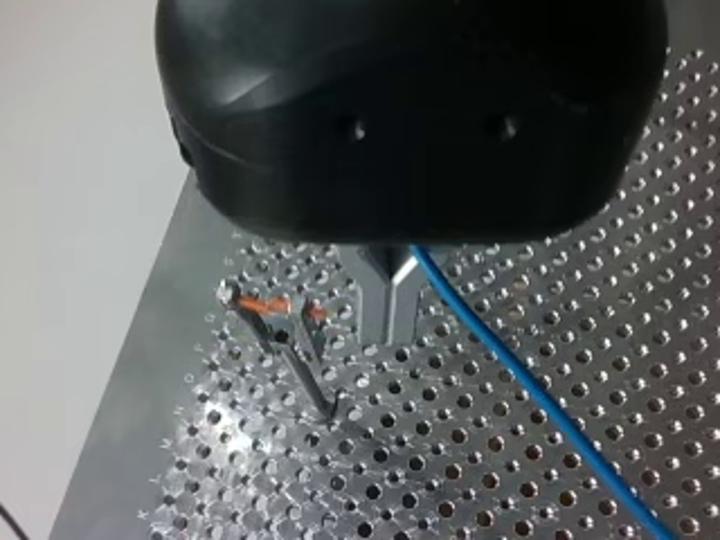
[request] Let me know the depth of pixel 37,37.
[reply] 545 mm
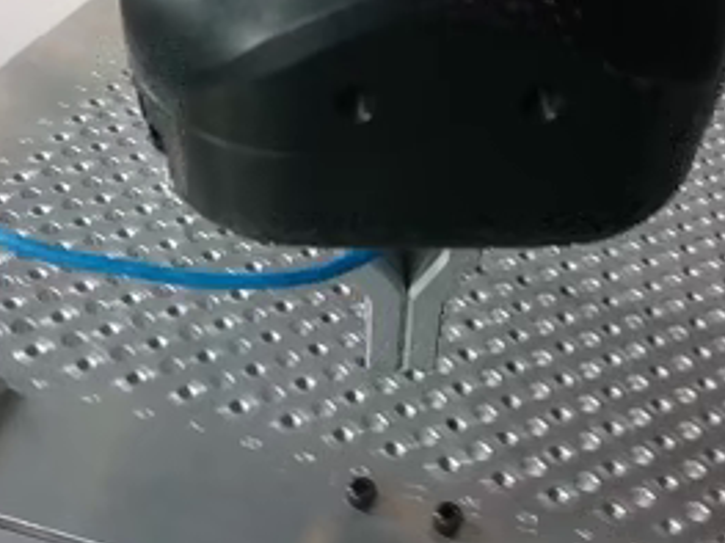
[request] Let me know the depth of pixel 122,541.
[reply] 258 mm
